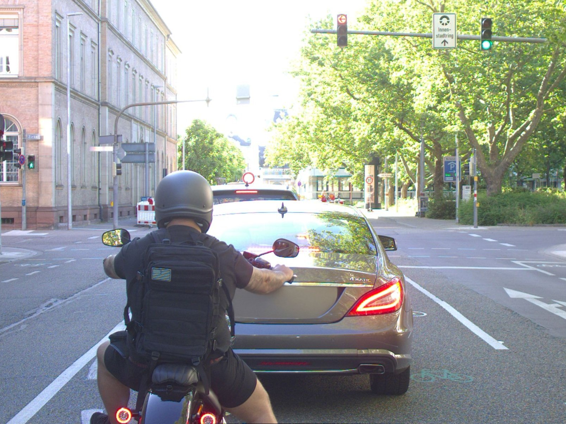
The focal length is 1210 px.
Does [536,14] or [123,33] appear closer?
[536,14]

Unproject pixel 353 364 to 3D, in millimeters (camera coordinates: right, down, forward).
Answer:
(465, 998, 7992)

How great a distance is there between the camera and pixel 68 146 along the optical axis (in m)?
50.8

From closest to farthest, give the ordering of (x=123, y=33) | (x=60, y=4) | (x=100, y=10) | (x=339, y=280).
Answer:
(x=339, y=280) < (x=60, y=4) < (x=100, y=10) < (x=123, y=33)

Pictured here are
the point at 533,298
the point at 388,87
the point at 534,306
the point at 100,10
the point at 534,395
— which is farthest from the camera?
the point at 388,87

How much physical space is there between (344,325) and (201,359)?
315 cm

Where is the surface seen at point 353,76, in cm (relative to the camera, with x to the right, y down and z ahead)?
(445, -847, 7619)

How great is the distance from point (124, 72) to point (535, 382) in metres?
55.7

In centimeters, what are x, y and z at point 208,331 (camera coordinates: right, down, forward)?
(-30, 48, 488)

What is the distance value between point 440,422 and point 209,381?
3.55 meters

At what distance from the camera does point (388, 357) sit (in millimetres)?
7899

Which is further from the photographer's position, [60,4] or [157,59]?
[157,59]

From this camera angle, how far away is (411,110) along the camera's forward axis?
229ft

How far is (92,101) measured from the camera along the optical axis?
55233mm

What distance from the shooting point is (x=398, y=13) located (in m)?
52.3

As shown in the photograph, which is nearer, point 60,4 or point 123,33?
point 60,4

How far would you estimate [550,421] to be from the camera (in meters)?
8.13

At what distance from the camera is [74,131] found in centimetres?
5108

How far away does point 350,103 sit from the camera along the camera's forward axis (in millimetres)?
77016

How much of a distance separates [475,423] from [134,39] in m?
61.1

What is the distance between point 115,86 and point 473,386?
173ft

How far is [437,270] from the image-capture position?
2405 cm

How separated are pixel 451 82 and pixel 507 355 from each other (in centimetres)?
4518
